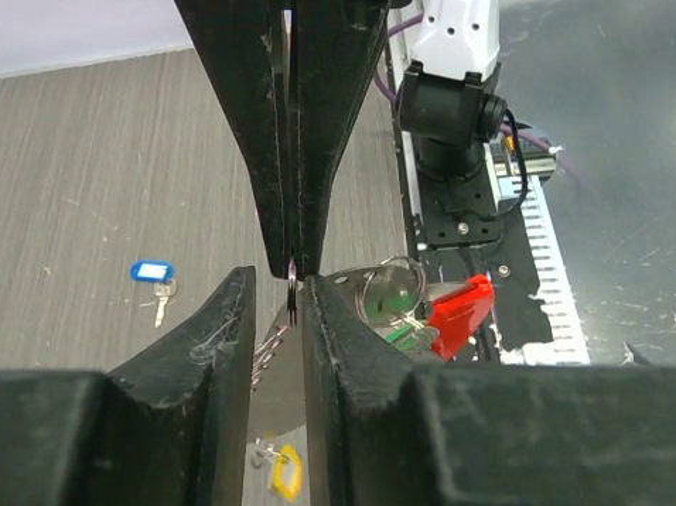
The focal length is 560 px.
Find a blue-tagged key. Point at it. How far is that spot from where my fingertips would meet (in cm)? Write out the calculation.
Where the fingertips would meet: at (276, 280), depth ≈ 14.9 cm
Blue-tagged key: at (147, 270), depth ≈ 58.2 cm
Ahead = object depth − fingertip depth = 58.2 − 14.9 = 43.3 cm
Right of the fingertips ≈ -14.2 cm
Down from the fingertips ≈ 3.9 cm
Total distance = √(ahead² + right² + down²) = √(43.3² + (-14.2)² + 3.9²) = 45.7 cm
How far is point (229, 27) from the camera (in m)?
0.103
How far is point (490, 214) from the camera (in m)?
0.528
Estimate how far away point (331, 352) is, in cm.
8.9
